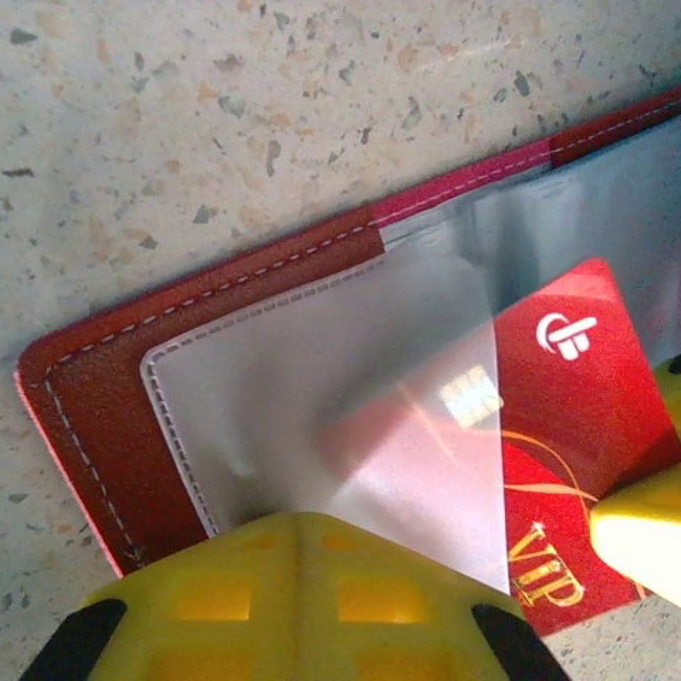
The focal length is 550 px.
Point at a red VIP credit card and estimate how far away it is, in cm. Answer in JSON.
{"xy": [580, 405], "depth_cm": 10.0}
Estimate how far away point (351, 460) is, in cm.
9.5
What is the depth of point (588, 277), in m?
0.092
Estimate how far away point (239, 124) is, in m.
0.078
